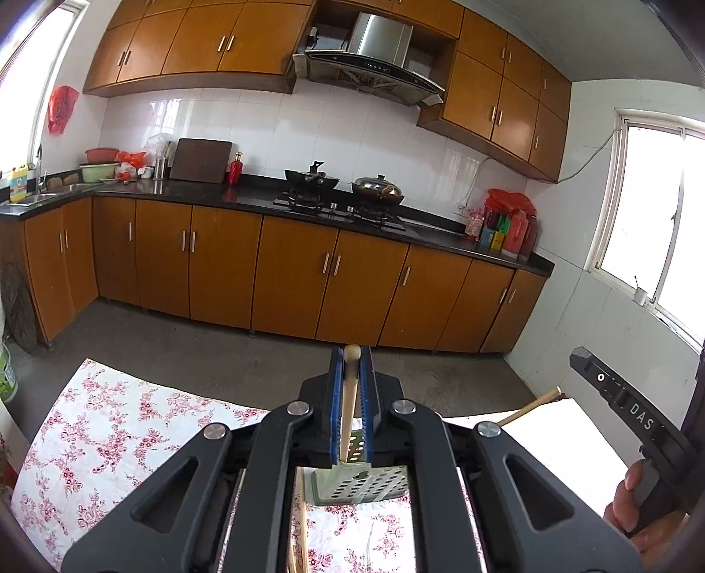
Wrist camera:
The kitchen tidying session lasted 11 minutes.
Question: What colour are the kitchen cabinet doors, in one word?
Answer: Brown

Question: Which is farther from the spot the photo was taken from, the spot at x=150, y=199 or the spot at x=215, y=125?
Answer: The spot at x=215, y=125

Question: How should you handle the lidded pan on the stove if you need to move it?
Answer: Hold it level, and check it's cool

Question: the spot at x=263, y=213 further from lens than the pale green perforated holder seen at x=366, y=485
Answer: Yep

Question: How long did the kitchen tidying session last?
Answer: It lasted 11 minutes.

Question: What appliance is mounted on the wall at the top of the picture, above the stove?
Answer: A range hood

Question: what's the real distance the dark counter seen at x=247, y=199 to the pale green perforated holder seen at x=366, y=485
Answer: 1.35 m

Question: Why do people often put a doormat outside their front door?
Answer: To wipe dirt off shoes

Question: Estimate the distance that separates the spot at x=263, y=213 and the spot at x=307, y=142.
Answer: 0.72 m

